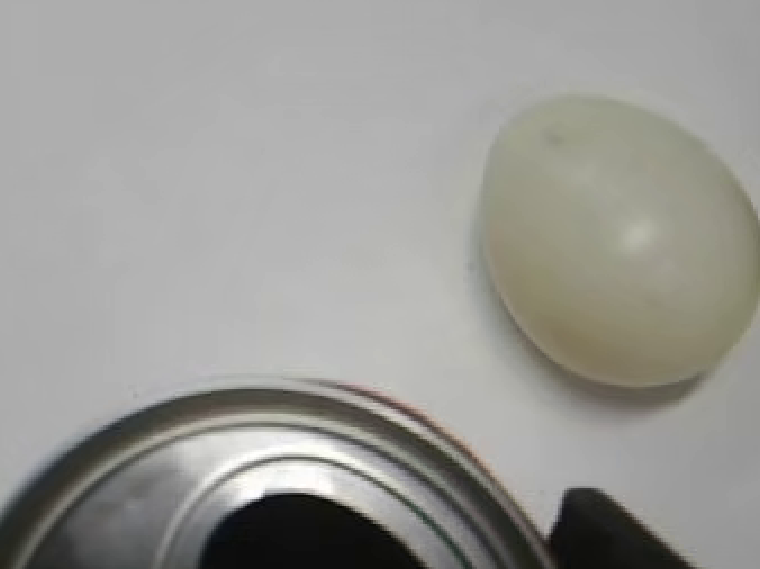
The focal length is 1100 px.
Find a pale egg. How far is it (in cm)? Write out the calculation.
Location: (619, 239)
Edge pixels: (603, 385), (638, 106)
Size in the image = √((638 − 603)² + (385 − 106)²) = 281 px
Real size ≈ 4.6 cm
Distance from the camera = focal length × real size ÷ size in the image = 1100 × 4.6 ÷ 281 = 18.0 cm
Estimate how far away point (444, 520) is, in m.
0.091
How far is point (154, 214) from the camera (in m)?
0.222
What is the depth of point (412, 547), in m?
0.089
